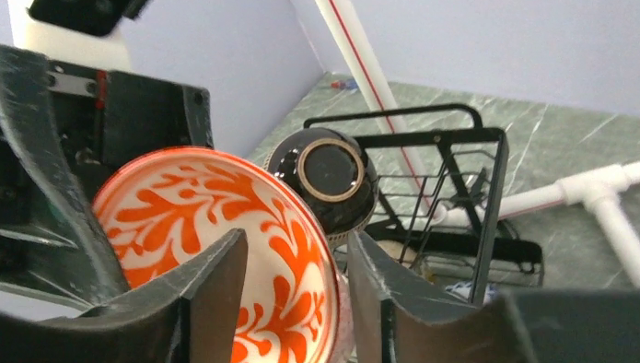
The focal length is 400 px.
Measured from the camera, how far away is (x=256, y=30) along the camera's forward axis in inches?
35.08

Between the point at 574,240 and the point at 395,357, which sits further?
the point at 574,240

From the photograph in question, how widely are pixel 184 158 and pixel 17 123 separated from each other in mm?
67

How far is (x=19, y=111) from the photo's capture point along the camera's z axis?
0.159m

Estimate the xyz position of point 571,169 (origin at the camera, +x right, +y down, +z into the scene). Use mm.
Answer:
(335, -16, 536)

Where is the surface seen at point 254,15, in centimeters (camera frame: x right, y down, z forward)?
(-14.5, -36.5, 87.9)

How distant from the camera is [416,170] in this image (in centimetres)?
45.4

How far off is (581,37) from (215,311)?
0.594 metres

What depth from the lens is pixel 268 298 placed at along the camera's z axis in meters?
0.191

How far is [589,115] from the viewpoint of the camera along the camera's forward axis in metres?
0.576

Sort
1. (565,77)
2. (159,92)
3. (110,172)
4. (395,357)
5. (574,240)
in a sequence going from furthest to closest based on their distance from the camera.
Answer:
1. (565,77)
2. (574,240)
3. (159,92)
4. (110,172)
5. (395,357)

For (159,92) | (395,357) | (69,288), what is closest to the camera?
(395,357)

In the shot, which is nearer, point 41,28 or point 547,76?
point 41,28

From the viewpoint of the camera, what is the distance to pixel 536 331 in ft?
0.107

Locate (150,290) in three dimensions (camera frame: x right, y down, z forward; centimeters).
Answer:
(-3.7, 2.4, 8.6)

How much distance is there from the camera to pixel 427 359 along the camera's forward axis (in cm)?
5.1

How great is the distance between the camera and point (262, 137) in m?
0.976

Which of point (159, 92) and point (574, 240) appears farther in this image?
point (574, 240)

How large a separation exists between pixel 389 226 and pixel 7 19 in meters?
0.666

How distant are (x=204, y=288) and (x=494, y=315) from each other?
0.071m

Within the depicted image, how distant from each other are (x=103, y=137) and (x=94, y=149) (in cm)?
1.0

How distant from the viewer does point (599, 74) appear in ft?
1.765
